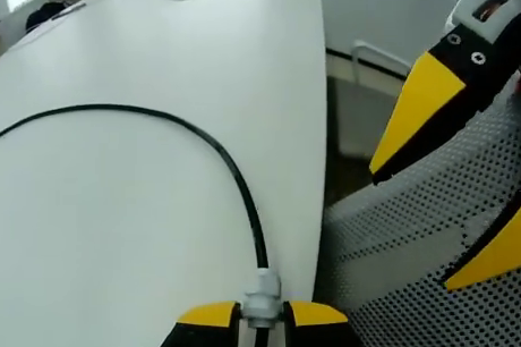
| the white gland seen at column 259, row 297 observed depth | 11.0 centimetres |
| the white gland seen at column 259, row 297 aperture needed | 1.9 centimetres |
